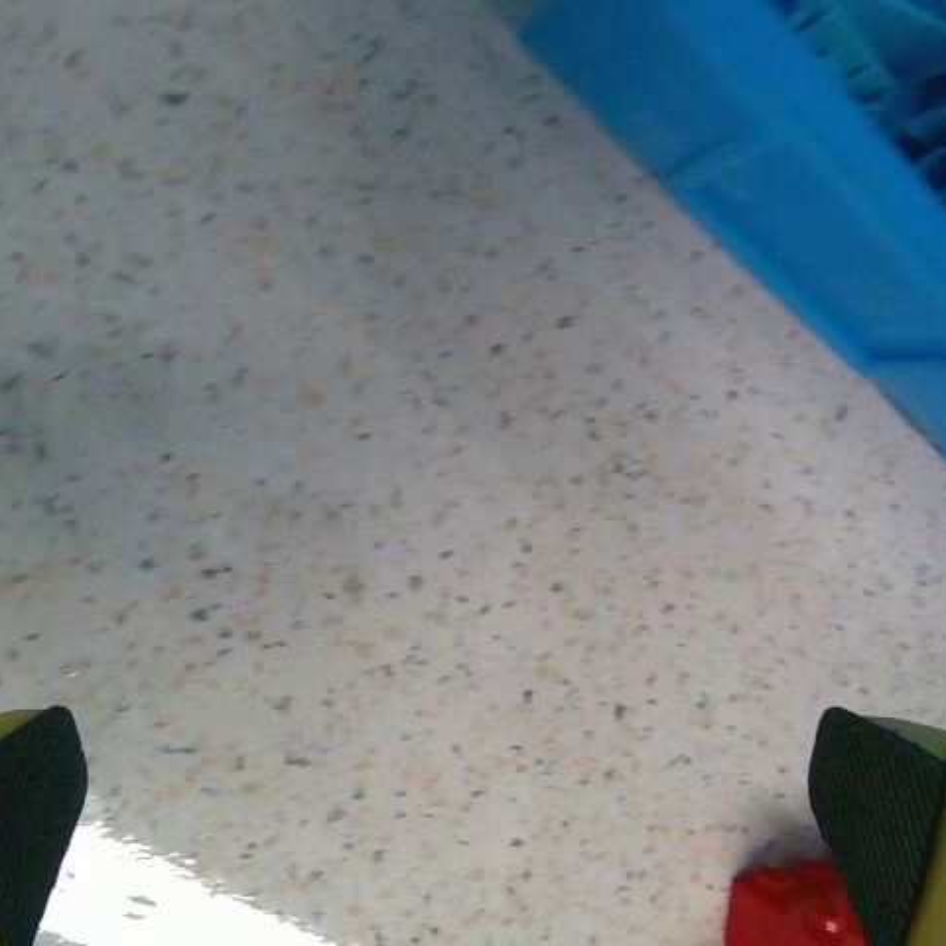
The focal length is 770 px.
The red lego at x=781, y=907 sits 162 mm from the gripper's fingertips.
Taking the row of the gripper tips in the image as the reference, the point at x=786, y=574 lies above it.
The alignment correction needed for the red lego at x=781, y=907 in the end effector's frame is 89 mm right and 121 mm down.
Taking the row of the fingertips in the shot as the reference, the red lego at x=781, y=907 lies below it.
